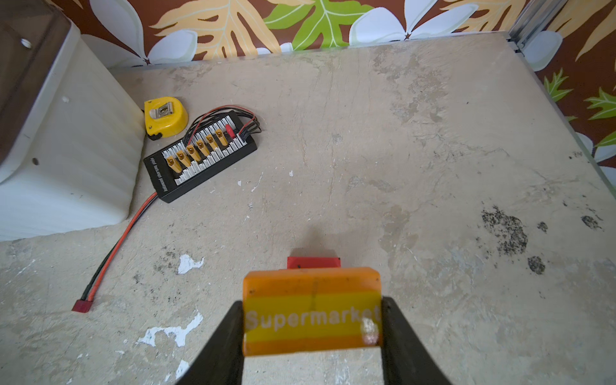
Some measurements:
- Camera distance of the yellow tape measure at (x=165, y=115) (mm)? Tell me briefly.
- The distance between the lens and the yellow tape measure at (x=165, y=115) is 316 millimetres.
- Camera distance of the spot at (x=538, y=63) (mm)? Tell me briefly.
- The distance between the lens and the spot at (x=538, y=63) is 420 millimetres.
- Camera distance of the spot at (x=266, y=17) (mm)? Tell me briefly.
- The distance between the lens and the spot at (x=266, y=17) is 373 millimetres.
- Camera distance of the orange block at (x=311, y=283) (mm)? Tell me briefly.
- The distance between the lens and the orange block at (x=311, y=283) is 90 millimetres.
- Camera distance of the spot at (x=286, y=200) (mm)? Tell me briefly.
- The distance between the lens and the spot at (x=286, y=200) is 287 millimetres.
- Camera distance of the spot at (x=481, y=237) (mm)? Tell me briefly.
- The distance between the lens and the spot at (x=481, y=237) is 263 millimetres.
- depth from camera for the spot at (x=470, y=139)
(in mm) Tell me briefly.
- Along the camera's viewing axis, the spot at (x=470, y=139) is 316 millimetres out.
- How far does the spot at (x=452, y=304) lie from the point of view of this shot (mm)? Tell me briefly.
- The spot at (x=452, y=304) lies at roughly 237 millimetres from the camera.
